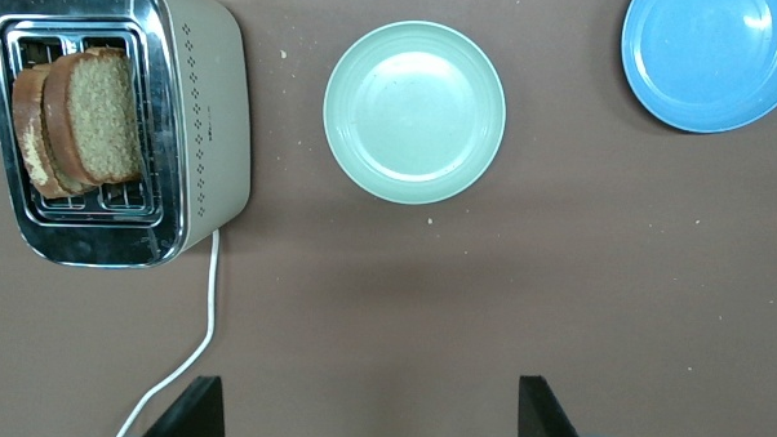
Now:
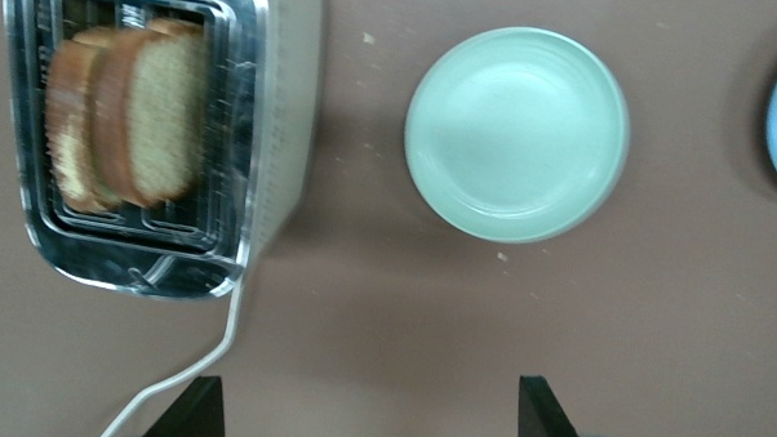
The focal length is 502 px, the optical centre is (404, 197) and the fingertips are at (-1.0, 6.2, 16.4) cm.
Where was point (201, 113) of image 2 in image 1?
[134, 114]
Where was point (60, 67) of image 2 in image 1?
[20, 86]
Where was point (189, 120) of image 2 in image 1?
[126, 121]
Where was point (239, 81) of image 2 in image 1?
[157, 84]
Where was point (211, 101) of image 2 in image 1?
[138, 102]
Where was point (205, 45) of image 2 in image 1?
[130, 62]
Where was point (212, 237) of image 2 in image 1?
[156, 212]
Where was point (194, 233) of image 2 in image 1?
[141, 209]
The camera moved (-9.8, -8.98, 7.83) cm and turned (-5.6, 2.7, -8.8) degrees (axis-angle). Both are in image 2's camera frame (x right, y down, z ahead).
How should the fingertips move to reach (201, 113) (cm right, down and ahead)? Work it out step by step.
In image 1: (134, 114)
Lens distortion: small
Without the rotation = (134, 114) rotated by (5.6, -2.7, 8.8) degrees = (116, 15)
Shift in y = 15 - 113 = -98 px
Pixels from centre = 15 - 197 = -182 px
Depth = (focal length * move down - pixels from centre * move ahead) / shift = (502 * (-8.98) - (-182) * 7.83) / (-98) = (-4507.96 - (-1425.06)) / (-98) = -3082.9 / (-98) = 31.5 cm
Right of the camera = (x - centre x) * depth / focal length = (201 - 404) * 31.5 / 502 = -12.7 cm
Down from the camera = (y - centre y) * depth / focal length = (113 - 197) * 31.5 / 502 = -5.3 cm
From the fingertips = (right, down, depth) - fingertips = (-12.7, -5.3, 31.5) - (-1.0, 6.2, 16.4) = (-11.7, -11.5, 15.1) cm
Between the fingers? no
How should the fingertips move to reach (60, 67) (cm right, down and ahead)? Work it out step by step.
In image 1: (20, 86)
Lens distortion: small
Without the rotation = (20, 86) rotated by (5.6, -2.7, 8.8) degrees = (-6, -36)
Shift in y = -36 - 67 = -103 px
Pixels from centre = -36 - 197 = -233 px
Depth = (focal length * move down - pixels from centre * move ahead) / shift = (502 * (-8.98) - (-233) * 7.83) / (-103) = (-4507.96 - (-1824.39)) / (-103) = -2683.57 / (-103) = 26.1 cm
Right of the camera: about -18.1 cm
Down from the camera: about -6.8 cm
From the fingertips = (right, down, depth) - fingertips = (-18.1, -6.8, 26.1) - (-1.0, 6.2, 16.4) = (-17.1, -13.0, 9.7) cm
Between the fingers? no
